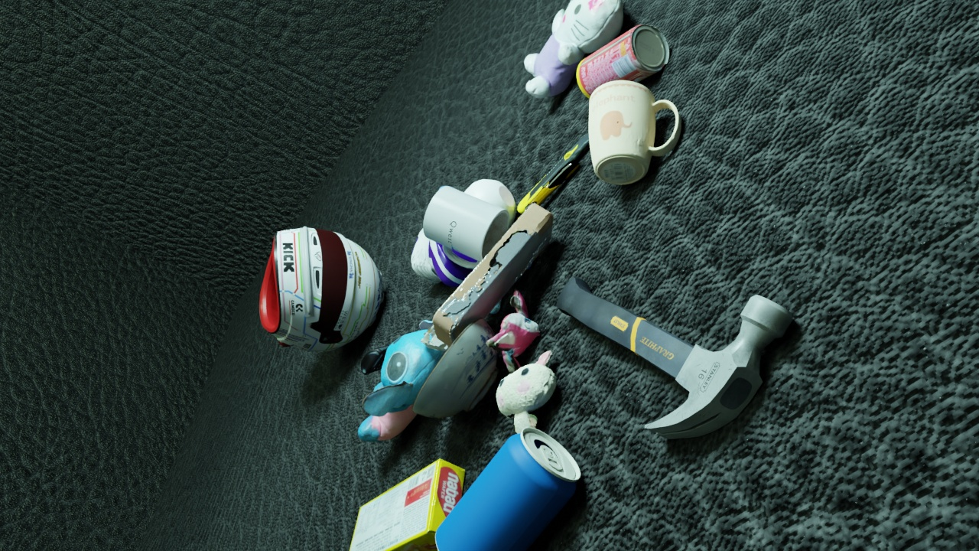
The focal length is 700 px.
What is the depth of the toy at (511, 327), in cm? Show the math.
Edge pixels: (517, 290), (510, 372)
Actual size ≈ 10.2 cm
Size in the image = √((517 − 510)² + (372 − 290)²) = 82 px
Distance from the camera = focal length × actual size ÷ size in the image = 700 × 10.2 ÷ 82 = 87.1 cm
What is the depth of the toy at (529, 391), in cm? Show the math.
Edge pixels: (498, 409), (555, 375)
Actual size ≈ 7.4 cm
Size in the image = √((555 − 498)² + (409 − 375)²) = 66 px
Distance from the camera = focal length × actual size ÷ size in the image = 700 × 7.4 ÷ 66 = 78.5 cm
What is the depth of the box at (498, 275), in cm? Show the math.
Edge pixels: (550, 212), (433, 345)
Actual size ≈ 23.5 cm
Size in the image = √((550 − 433)² + (345 − 212)²) = 177 px
Distance from the camera = focal length × actual size ÷ size in the image = 700 × 23.5 ÷ 177 = 92.9 cm
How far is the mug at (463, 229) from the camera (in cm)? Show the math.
Edge pixels: (502, 184), (445, 252)
Actual size ≈ 13.2 cm
Size in the image = √((502 − 445)² + (252 − 184)²) = 89 px
Distance from the camera = focal length × actual size ÷ size in the image = 700 × 13.2 ÷ 89 = 103.8 cm
